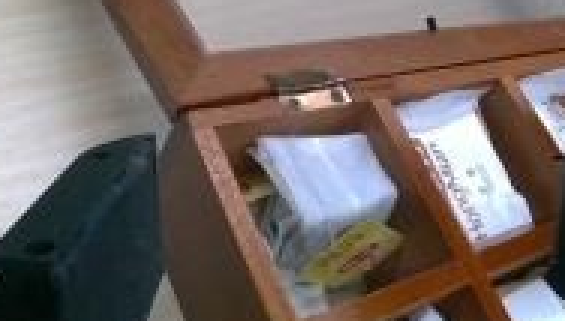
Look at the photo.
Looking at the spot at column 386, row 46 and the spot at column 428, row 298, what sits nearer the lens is the spot at column 428, row 298.
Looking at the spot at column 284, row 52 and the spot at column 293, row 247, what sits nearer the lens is the spot at column 293, row 247.
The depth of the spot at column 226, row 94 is 185 mm.
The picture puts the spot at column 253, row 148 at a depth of 188 mm.
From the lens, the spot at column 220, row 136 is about 179 mm away.
